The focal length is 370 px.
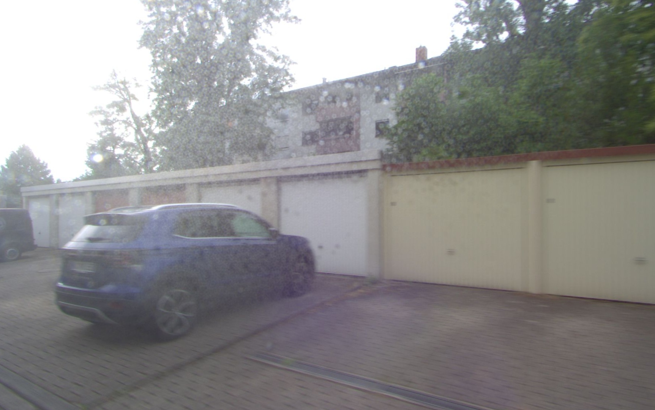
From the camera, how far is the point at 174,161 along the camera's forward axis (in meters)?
24.2

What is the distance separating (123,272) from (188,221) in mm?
991

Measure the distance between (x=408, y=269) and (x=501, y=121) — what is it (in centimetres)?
700

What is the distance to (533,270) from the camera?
21.4ft

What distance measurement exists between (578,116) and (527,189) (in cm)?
618

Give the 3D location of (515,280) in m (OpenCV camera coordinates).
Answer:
(3.37, 1.31, 6.68)

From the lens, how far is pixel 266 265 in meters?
5.69

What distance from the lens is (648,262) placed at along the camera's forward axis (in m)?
5.76

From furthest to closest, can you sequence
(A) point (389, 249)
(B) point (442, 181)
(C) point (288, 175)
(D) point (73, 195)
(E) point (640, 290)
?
(D) point (73, 195) → (C) point (288, 175) → (A) point (389, 249) → (B) point (442, 181) → (E) point (640, 290)

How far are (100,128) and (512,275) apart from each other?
2645 cm

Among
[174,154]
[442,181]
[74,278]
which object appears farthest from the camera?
[174,154]

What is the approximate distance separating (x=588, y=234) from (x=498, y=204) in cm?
143

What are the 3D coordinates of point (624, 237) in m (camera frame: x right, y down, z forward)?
(4.70, 0.49, 5.93)

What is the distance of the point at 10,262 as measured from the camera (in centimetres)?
1178

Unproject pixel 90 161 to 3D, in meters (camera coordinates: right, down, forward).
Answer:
(-15.15, -2.69, 23.79)

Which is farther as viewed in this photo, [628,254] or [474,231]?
[474,231]

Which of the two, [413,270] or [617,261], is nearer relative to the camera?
[617,261]

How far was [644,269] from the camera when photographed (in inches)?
228

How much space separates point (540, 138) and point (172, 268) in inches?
493

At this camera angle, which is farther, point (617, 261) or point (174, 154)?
point (174, 154)

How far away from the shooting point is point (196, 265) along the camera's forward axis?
456 cm

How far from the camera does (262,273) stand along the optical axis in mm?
5589

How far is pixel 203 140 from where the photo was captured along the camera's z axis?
92.1 ft
